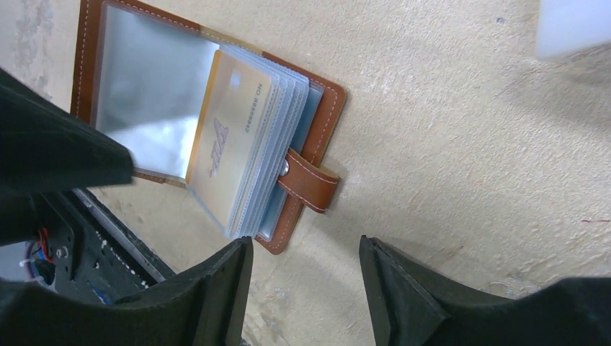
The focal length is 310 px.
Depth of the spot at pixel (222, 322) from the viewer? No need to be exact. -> 0.10 meters
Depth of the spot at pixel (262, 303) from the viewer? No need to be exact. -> 0.20 meters
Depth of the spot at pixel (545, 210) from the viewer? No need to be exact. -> 0.12 meters
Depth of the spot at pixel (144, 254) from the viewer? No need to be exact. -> 0.28 meters
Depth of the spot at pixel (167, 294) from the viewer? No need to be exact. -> 0.08 meters
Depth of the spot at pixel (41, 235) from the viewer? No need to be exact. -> 0.37 meters
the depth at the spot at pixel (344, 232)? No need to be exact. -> 0.16 meters
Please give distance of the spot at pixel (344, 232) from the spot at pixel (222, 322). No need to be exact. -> 0.08 meters
